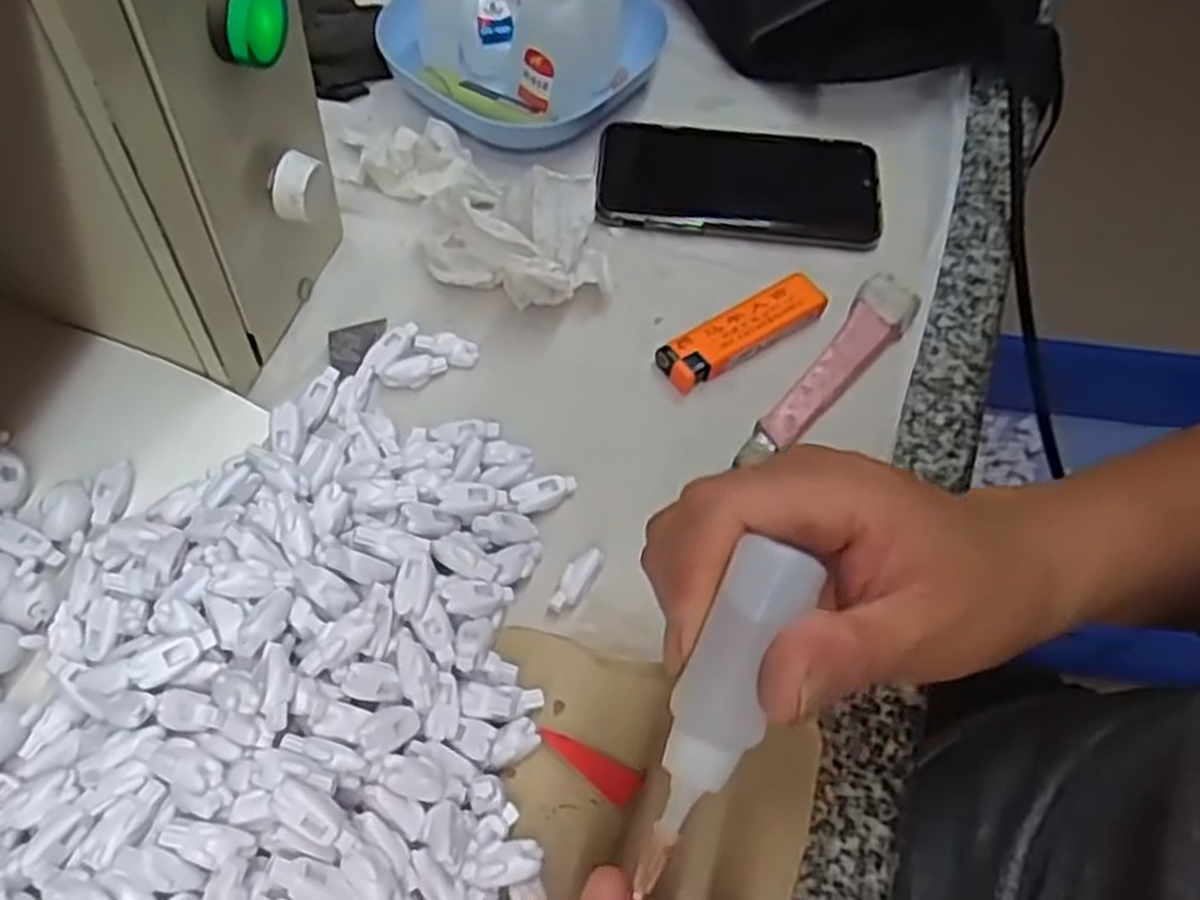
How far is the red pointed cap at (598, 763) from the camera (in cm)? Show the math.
Opposite edges: (539, 732), (642, 786)
Real size across the line of sight ≈ 4.2 cm
Size in pixels = √((642 − 539)² + (786 − 732)²) = 116 px
Focal length ≈ 880 px
Depth = focal length × real size ÷ size in pixels = 880 × 4.2 ÷ 116 = 31.9 cm
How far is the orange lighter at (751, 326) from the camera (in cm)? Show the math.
Opposite edges: (664, 375), (818, 288)
Real size across the line of sight ≈ 8.0 cm
Size in pixels = √((818 − 664)² + (375 − 288)²) = 177 px
Depth = focal length × real size ÷ size in pixels = 880 × 8.0 ÷ 177 = 39.8 cm
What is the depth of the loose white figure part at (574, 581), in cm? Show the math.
Opposite edges: (596, 546), (557, 616)
Real size across the line of sight ≈ 3.1 cm
Size in pixels = √((596 − 557)² + (616 − 546)²) = 80 px
Depth = focal length × real size ÷ size in pixels = 880 × 3.1 ÷ 80 = 34.1 cm
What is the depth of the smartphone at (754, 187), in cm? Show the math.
Opposite edges: (596, 173), (881, 199)
Real size across the line of sight ≈ 14.4 cm
Size in pixels = √((881 − 596)² + (199 − 173)²) = 286 px
Depth = focal length × real size ÷ size in pixels = 880 × 14.4 ÷ 286 = 44.3 cm
